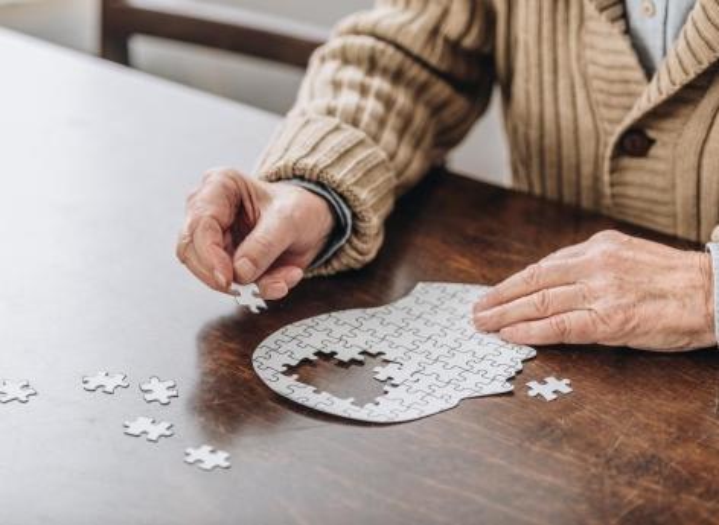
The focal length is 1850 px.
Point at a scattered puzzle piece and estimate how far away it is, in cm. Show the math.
Pixel: (549, 388)
Opposite edges: (527, 391), (570, 387)
Span in the image = sqrt((570 - 527)^2 + (391 - 387)^2) = 43 px
Physical span: about 3.0 cm
Depth = focal length * physical span / span in the image = 1850 * 3.0 / 43 = 129.1 cm
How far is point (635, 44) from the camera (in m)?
1.592
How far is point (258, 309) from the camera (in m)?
1.393
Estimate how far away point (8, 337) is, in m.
1.334
